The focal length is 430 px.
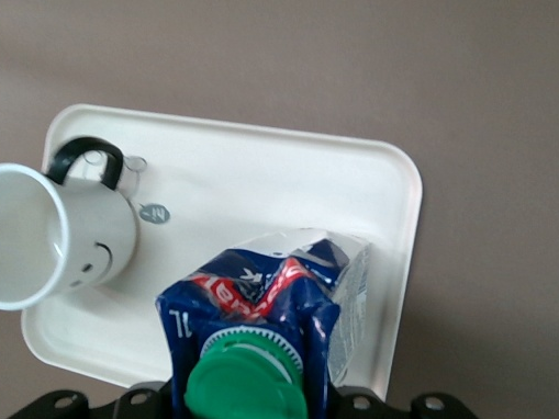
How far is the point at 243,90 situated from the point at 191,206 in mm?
100

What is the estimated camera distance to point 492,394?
0.285 meters

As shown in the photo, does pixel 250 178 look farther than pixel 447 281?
Yes

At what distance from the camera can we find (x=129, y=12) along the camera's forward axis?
0.358 metres

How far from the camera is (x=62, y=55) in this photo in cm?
37.4

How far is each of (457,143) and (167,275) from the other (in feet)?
0.792

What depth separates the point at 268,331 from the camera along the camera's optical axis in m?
0.123

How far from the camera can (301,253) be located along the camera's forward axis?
16.4 cm

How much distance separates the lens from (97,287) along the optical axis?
359 mm

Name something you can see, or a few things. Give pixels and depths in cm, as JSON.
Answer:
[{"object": "milk", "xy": [260, 353], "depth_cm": 11.7}]

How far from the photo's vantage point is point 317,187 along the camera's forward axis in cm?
31.5

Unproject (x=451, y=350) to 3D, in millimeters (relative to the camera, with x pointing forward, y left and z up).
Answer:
(292, -120, -98)

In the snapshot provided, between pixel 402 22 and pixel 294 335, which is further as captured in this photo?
pixel 402 22

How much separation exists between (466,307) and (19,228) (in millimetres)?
334

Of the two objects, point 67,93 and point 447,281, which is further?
point 67,93

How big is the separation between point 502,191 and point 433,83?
89mm

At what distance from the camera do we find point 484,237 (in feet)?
0.945

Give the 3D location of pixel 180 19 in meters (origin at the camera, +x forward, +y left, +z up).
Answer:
(0.347, 0.080, 0.155)
